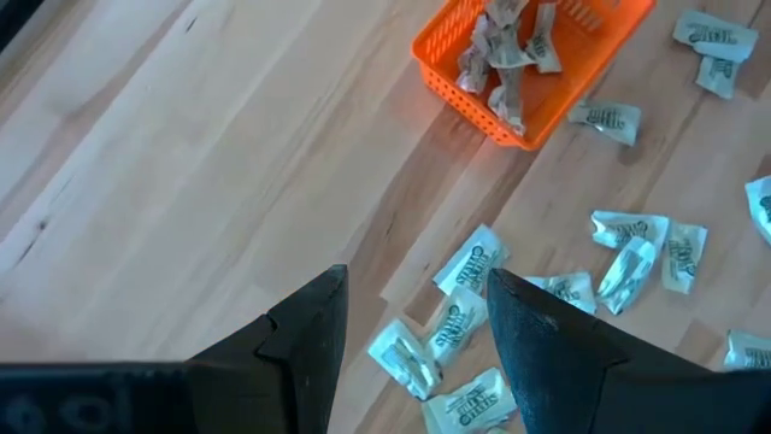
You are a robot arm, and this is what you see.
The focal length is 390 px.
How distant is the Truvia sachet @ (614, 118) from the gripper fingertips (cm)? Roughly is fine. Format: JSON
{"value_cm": 30}

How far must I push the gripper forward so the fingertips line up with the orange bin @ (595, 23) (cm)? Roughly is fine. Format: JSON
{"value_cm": 26}

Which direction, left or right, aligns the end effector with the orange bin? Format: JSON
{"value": "right"}

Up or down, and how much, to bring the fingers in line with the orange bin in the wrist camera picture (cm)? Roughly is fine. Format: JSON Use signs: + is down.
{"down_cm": -10}

